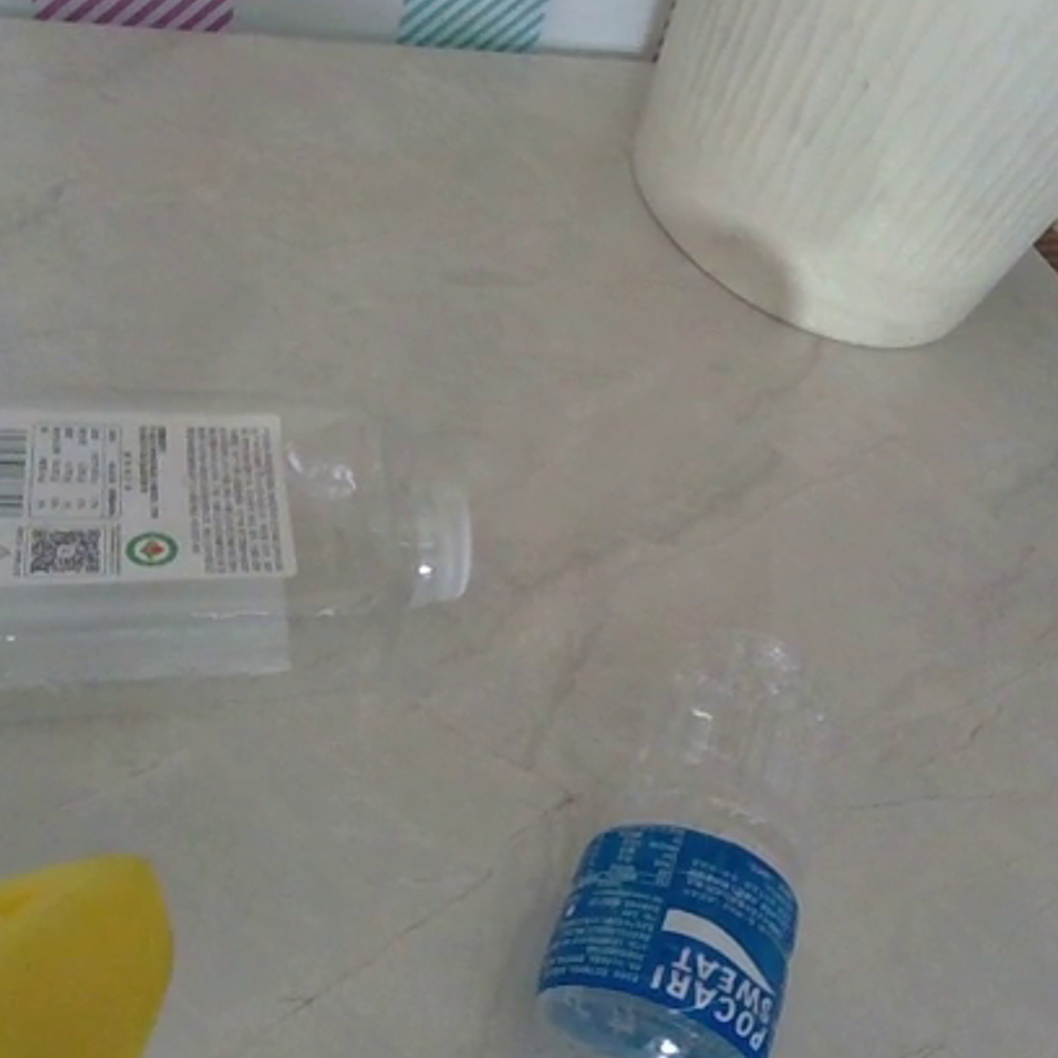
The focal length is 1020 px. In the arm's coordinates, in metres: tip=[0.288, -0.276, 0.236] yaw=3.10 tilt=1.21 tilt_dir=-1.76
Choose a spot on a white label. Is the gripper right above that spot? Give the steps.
White label: at (138, 538)
Where the gripper would land: below the picture
Gap right in the picture ≈ -0.090 m
Gap up in the picture ≈ 0.143 m
Picture right, in the arm's axes = (cos(yaw), sin(yaw)) = (cos(3.10), sin(3.10)) = (-0.999, 0.042)
Picture up, in the arm's axes = (-sin(yaw), cos(yaw)) = (-0.042, -0.999)
Move = gap right * picture right + gap up * picture up = -0.090 * (-0.999, 0.042) + 0.143 * (-0.042, -0.999) = (0.084, -0.147) m
Target = tip + move = (0.288, -0.276) + (0.084, -0.147) = (0.372, -0.423) m
Distance to move = sqrt(0.084^2 + (-0.147)^2) = 0.169 m
Lined up (within 0.02 m)? 0.169 >= 0.02, so no
